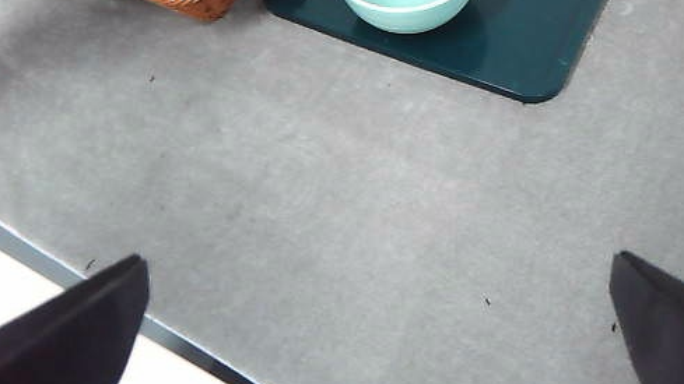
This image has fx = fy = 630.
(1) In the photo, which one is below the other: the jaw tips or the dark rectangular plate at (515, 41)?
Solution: the jaw tips
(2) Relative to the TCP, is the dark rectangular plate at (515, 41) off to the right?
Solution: yes
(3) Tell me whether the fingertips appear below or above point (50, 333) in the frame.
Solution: above
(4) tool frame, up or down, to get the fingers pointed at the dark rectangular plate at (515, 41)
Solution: down
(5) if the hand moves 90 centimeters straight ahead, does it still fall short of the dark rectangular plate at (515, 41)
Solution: no
